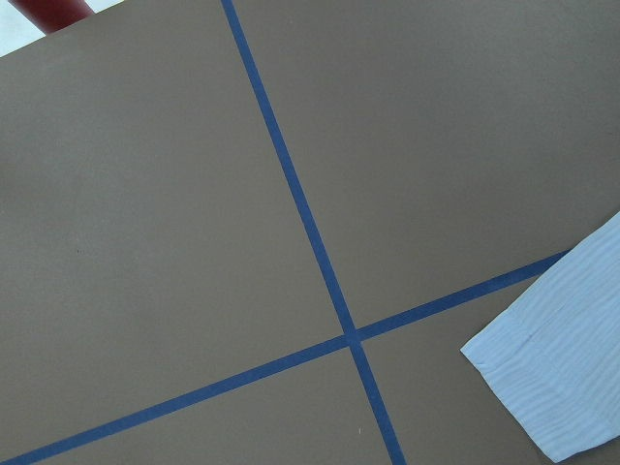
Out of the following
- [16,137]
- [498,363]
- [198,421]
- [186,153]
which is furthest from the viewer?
[16,137]

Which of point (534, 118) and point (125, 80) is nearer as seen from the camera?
point (534, 118)

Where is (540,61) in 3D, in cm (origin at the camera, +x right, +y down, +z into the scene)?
(19.8, -15.0, 38.8)

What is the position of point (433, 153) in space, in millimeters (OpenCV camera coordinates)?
(105, -70, 386)

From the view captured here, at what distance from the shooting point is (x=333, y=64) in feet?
1.37

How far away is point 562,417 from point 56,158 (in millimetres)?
494

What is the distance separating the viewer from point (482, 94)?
0.39 metres

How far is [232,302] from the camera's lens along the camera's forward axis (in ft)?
1.26

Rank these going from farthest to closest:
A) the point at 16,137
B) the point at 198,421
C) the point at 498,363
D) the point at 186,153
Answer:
1. the point at 16,137
2. the point at 186,153
3. the point at 198,421
4. the point at 498,363

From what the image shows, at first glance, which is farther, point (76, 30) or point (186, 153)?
point (76, 30)

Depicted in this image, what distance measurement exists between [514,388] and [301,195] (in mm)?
228

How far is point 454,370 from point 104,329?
0.978ft

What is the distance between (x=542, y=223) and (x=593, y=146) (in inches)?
3.05

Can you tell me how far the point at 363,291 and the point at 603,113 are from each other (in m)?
0.25

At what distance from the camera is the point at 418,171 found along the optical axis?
38.5 cm

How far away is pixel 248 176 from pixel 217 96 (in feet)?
0.29

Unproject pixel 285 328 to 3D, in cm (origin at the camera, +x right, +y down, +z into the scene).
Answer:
(-2.1, 7.8, 37.4)

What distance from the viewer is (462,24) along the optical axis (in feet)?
1.33

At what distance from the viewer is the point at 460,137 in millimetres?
385

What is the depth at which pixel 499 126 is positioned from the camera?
38.2cm

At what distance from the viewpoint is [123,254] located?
40.9cm

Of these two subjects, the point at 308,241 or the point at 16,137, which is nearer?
the point at 308,241

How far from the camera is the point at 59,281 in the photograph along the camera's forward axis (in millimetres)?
413
